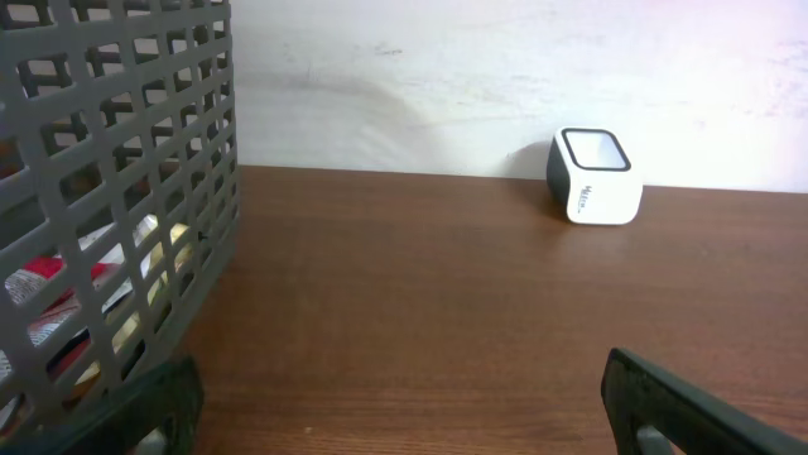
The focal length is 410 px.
- In the wrist-mounted camera's frame, is an up or a down shift needed to point at the grey basket @ (110, 132)? Tell me briefly.
- It has to go up to point at the grey basket @ (110, 132).
- Tell me the distance from the viewpoint to the grey basket @ (110, 132). Tell me briefly.
- The grey basket @ (110, 132) sits about 18.7 cm away.
- Is the grey basket @ (110, 132) positioned to the left or right of the gripper in this frame? Tell me briefly.
- Going by the photo, left.
